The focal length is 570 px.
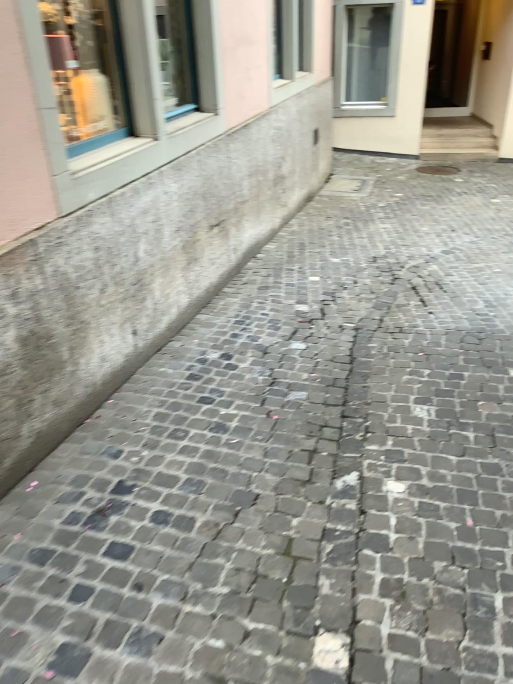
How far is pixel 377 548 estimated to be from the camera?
2029 mm

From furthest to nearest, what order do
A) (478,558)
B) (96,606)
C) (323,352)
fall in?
(323,352), (478,558), (96,606)

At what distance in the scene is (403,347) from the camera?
358 centimetres

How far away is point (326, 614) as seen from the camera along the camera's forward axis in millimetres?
1774

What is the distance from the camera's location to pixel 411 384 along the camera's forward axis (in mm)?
3131

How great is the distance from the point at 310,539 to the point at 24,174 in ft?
5.86

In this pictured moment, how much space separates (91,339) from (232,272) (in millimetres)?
2094

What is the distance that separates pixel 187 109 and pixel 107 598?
3470 millimetres

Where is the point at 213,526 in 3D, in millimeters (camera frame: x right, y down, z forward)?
(-156, 721, 2127)

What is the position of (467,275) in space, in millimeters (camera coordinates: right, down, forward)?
(1823, -510, 4859)

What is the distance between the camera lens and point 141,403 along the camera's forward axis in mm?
2930

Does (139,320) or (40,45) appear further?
(139,320)

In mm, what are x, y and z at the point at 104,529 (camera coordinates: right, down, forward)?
(-558, 718, 2088)

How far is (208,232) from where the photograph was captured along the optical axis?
419cm

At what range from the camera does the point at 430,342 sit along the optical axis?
11.9ft

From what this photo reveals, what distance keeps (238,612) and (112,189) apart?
6.76 feet

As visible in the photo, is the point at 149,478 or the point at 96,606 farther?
the point at 149,478

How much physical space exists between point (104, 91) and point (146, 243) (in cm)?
88

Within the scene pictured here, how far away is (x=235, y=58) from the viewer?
424 cm

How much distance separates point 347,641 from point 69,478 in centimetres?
128

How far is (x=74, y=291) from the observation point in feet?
8.54

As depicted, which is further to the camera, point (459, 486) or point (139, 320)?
point (139, 320)

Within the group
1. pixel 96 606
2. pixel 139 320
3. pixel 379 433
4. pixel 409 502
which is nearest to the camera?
pixel 96 606
